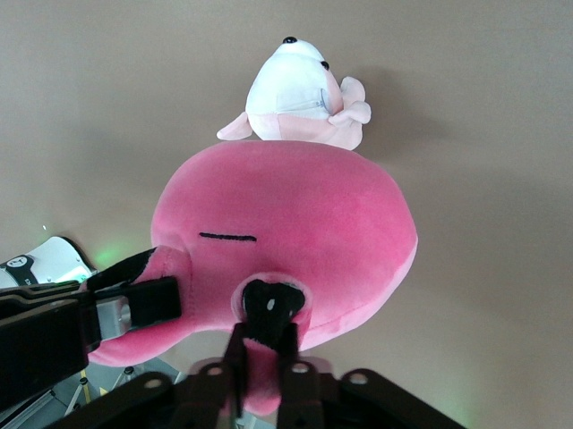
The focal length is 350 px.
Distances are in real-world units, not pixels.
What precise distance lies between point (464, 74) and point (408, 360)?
453 mm

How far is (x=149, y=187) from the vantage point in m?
0.699

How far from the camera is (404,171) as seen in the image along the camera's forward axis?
478 mm

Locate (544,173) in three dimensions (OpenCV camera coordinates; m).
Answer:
(0.306, -0.050, 0.410)

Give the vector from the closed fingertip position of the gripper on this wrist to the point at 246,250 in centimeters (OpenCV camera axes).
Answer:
(-1.4, -3.9, 3.8)

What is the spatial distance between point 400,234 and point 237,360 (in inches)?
4.99

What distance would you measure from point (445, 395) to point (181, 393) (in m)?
0.610

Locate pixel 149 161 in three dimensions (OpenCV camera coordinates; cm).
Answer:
(-27.0, -10.7, 67.3)

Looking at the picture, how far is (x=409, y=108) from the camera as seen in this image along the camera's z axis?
44.7 centimetres

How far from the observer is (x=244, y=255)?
0.202 meters

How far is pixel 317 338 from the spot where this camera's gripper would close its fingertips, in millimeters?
48

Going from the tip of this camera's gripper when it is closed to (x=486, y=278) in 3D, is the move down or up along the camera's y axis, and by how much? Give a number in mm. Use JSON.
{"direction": "down", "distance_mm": 28}

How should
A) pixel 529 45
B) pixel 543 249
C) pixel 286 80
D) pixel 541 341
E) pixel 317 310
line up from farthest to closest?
1. pixel 541 341
2. pixel 543 249
3. pixel 529 45
4. pixel 286 80
5. pixel 317 310

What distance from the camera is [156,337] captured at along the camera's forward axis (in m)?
0.176

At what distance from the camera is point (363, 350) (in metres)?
0.621

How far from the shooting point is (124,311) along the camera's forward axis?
0.534 ft

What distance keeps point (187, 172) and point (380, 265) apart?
0.136 meters

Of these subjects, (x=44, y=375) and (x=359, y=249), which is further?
(x=359, y=249)

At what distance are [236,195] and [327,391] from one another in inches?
5.10

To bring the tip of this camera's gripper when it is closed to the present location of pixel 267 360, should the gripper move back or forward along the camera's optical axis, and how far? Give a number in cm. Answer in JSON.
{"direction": "back", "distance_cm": 2.7}

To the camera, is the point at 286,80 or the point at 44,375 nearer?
the point at 44,375

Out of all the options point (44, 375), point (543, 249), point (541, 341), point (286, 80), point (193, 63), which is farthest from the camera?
point (193, 63)

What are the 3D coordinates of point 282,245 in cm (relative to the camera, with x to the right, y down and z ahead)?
(-0.4, 1.7, 20.1)

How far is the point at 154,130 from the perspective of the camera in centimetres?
63.9

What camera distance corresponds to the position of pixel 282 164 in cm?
21.9

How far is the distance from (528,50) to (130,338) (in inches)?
18.35
